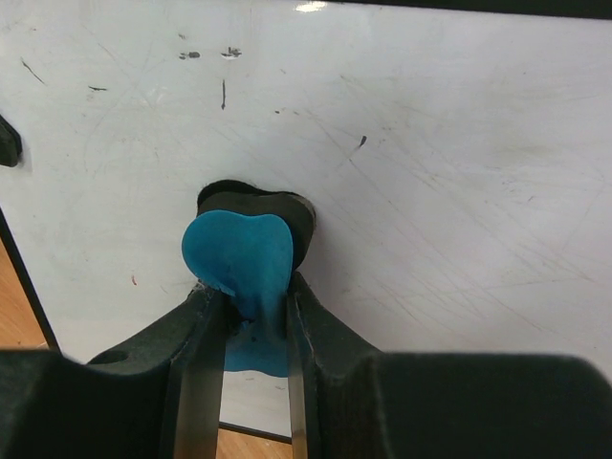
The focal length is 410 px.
distance the spot at pixel (87,245) and the spot at pixel (84,284)
Use inches. No need to be exact. Say it as you would aloud. Answer: One inch.
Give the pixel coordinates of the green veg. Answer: No green veg visible.
Can you see the blue eraser? Return a boolean. Answer: True
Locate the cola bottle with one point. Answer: Cola bottle not found.
